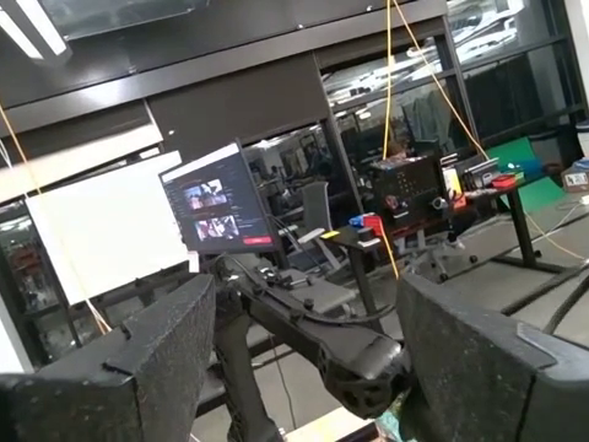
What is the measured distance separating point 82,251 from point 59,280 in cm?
30.4

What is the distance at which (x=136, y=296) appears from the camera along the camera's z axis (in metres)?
3.288

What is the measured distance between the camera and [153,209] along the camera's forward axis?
3.274m

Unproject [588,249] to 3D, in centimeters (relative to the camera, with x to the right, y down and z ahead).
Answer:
(214.9, 21.1, 301.9)

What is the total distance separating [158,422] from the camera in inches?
2.60

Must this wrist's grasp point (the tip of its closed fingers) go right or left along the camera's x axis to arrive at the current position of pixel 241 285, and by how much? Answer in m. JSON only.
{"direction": "left", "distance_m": 0.072}

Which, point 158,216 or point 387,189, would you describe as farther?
point 158,216

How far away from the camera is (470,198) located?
257.4 cm

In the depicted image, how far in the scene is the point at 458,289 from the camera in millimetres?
3061

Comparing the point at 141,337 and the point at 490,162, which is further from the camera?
the point at 490,162

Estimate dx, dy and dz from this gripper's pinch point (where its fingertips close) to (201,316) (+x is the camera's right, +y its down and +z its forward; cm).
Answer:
(-2.5, 0.3, -2.1)

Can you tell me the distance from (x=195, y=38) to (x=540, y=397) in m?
3.752

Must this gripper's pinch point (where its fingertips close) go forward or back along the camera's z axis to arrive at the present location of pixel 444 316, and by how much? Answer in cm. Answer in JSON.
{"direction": "back", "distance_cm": 2.7}

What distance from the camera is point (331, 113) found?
11.914 ft

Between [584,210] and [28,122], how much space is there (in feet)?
15.710

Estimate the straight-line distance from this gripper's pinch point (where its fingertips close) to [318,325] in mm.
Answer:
341

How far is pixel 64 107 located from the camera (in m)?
3.101

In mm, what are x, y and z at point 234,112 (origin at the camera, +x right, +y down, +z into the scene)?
(-520, -944, 3432)

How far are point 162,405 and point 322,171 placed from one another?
3587 mm

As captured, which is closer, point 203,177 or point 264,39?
point 203,177

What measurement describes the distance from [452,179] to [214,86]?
2.086 metres

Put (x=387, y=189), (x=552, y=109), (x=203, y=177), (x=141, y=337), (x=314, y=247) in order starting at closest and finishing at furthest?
1. (x=141, y=337)
2. (x=203, y=177)
3. (x=387, y=189)
4. (x=314, y=247)
5. (x=552, y=109)

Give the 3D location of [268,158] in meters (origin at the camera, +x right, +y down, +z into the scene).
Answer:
(-0.237, -0.546, 3.503)

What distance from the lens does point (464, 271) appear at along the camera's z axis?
330.4 cm

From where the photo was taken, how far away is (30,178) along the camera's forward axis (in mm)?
3078

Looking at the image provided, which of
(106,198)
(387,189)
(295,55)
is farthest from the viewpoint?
(295,55)

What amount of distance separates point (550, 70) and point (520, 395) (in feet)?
17.014
